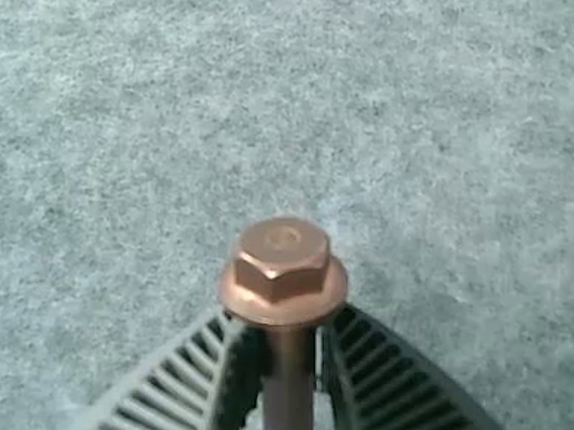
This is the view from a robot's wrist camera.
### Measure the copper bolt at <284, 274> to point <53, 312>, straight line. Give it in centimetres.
11.4 centimetres

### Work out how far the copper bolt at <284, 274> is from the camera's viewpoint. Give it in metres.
0.106 metres

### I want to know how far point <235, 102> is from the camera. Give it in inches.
8.8 inches

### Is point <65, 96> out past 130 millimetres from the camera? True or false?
true

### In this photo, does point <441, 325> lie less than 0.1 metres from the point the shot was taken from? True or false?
false

